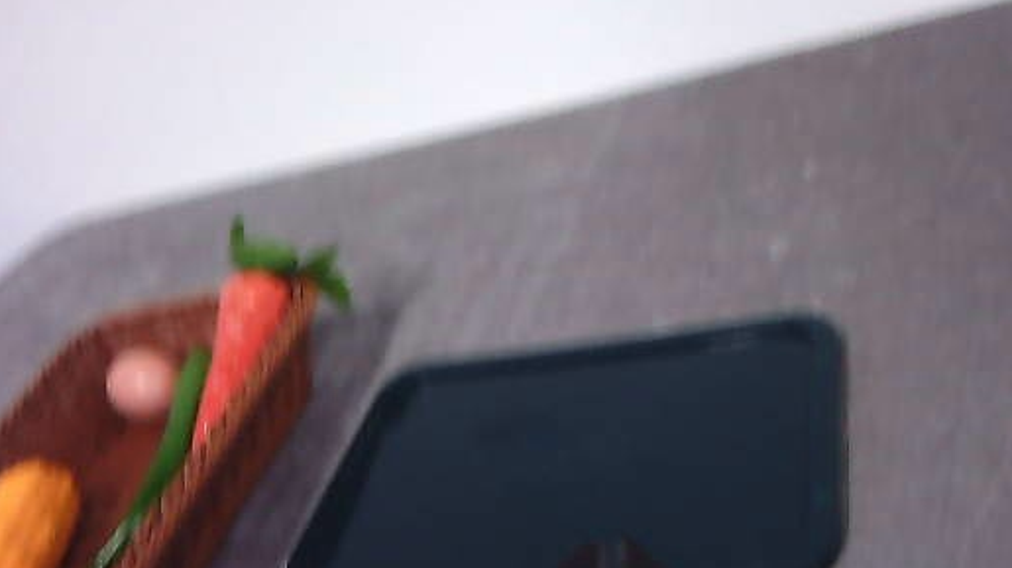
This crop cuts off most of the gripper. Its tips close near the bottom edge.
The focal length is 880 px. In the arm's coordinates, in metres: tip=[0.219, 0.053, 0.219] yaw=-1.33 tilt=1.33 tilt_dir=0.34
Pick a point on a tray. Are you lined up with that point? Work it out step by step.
Tray: pixel (592, 456)
Where the gripper would land, going straight down: below the picture
Gap right in the picture ≈ -0.079 m
Gap up in the picture ≈ 0.235 m
Picture right, in the arm's axes = (cos(yaw), sin(yaw)) = (cos(-1.33), sin(-1.33)) = (0.238, -0.971)
Picture up, in the arm's axes = (-sin(yaw), cos(yaw)) = (0.971, 0.238)
Move = gap right × picture right + gap up × picture up = -0.079 × (0.238, -0.971) + 0.235 × (0.971, 0.238) = (0.209, 0.133) m
Target = tip + move = (0.219, 0.053) + (0.209, 0.133) = (0.428, 0.186) m
Length of the move = √(0.209² + 0.133²) = 0.248 m
Lined up (within 0.02 m)? 0.248 ≥ 0.02, so no
